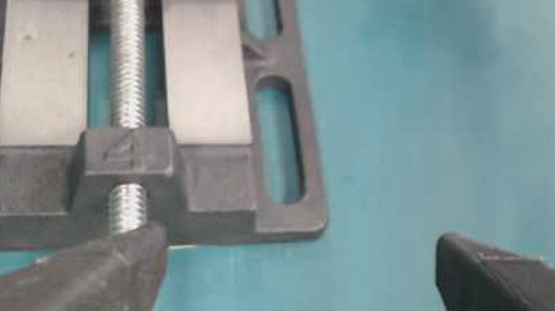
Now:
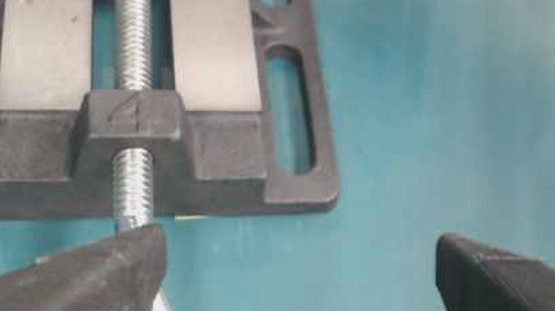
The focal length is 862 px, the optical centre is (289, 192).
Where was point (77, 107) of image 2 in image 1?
[74, 143]
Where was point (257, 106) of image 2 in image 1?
[248, 138]
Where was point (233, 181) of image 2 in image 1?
[224, 213]
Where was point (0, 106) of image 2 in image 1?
[0, 141]
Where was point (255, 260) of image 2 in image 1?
[246, 288]
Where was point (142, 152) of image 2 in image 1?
[137, 187]
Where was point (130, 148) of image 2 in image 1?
[125, 183]
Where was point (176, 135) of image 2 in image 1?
[169, 171]
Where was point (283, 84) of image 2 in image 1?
[273, 115]
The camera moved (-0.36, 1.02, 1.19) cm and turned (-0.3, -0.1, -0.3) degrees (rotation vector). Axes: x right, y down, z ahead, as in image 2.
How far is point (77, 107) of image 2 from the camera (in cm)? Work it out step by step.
Match in image 1: (74, 143)
Lens distortion: small
Corrected for the turn = (74, 143) rotated by (0.3, 0.1, 0.3) degrees = (76, 137)
Disparity in y = 137 − 107 = 30 px
Pixels from centre = 137 − 192 = -55 px
Depth = (focal length × move down − pixels from centre × move ahead) ÷ disparity = (862 × 1.02 − (-55) × 1.19) ÷ 30 = (879.24 − (-65.45)) ÷ 30 = 944.69 ÷ 30 = 31.5 cm
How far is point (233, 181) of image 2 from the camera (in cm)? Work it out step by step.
Match in image 1: (224, 213)
Lens distortion: small
Corrected for the turn = (224, 213) rotated by (0.3, 0.1, 0.3) degrees = (225, 208)
Disparity in y = 208 − 181 = 27 px
Pixels from centre = 208 − 192 = 16 px
Depth = (focal length × move down − pixels from centre × move ahead) ÷ disparity = (862 × 1.02 − 16 × 1.19) ÷ 27 = (879.24 − 19.04) ÷ 27 = 860.2 ÷ 27 = 31.9 cm
